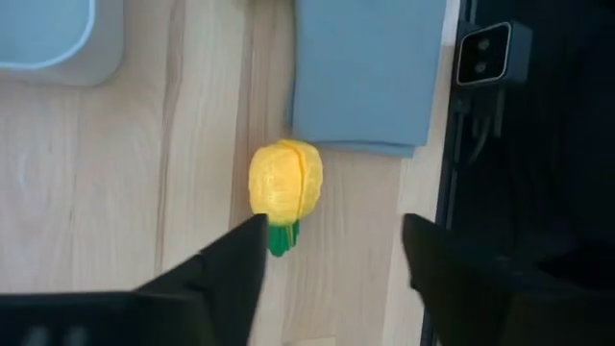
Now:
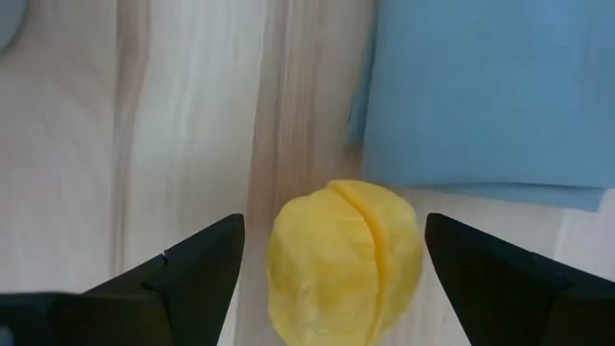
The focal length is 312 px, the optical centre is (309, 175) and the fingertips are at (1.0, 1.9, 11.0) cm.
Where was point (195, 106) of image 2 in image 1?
[206, 103]
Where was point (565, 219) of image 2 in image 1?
[402, 165]
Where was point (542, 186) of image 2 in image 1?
[384, 145]
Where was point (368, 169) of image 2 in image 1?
[295, 135]
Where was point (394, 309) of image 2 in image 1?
[309, 196]
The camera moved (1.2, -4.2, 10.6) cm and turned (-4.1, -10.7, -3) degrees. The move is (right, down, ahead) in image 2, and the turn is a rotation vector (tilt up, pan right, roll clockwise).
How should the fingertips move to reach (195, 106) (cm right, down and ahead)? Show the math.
Same point in image 1: (206, 103)
Lens distortion: small
With the camera's turn undone = (206, 103) rotated by (4.1, 10.7, 3) degrees = (271, 79)
Disparity in x = 271 - 195 = 76 px
Pixels from centre = 271 - 309 = -38 px
Depth = (focal length × move right - pixels from centre × move ahead) / disparity = (312 × 1.2 - (-38) × 10.6) / 76 = (374.4 - (-402.8)) / 76 = 777.2 / 76 = 10.2 cm
Right of the camera = (x - centre x) × depth / focal length = (195 - 309) × 10.2 / 312 = -3.7 cm
Down from the camera = (y - centre y) × depth / focal length = (106 - 175) × 10.2 / 312 = -2.3 cm
Offset = (right, down, depth) - fingertips = (-3.7, -2.3, 10.2) - (1.0, 1.9, 11.0) = (-4.7, -4.2, -0.8) cm
Would closing now pinch that exact spot? no
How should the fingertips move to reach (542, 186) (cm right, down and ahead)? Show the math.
Same point in image 1: (384, 145)
Lens distortion: small
With the camera's turn undone = (384, 145) rotated by (4.1, 10.7, 3) degrees = (453, 125)
Disparity in x = 453 - 542 = -89 px
Pixels from centre = 453 - 309 = 144 px
Depth = (focal length × move right - pixels from centre × move ahead) / disparity = (312 × 1.2 - 144 × 10.6) / (-89) = (374.4 - 1526.4) / (-89) = -1152 / (-89) = 12.9 cm
Right of the camera = (x - centre x) × depth / focal length = (542 - 309) × 12.9 / 312 = 9.6 cm
Down from the camera = (y - centre y) × depth / focal length = (186 - 175) × 12.9 / 312 = 0.5 cm
Offset = (right, down, depth) - fingertips = (9.6, 0.5, 12.9) - (1.0, 1.9, 11.0) = (8.6, -1.4, 1.9) cm
Would closing now pinch that exact spot? no
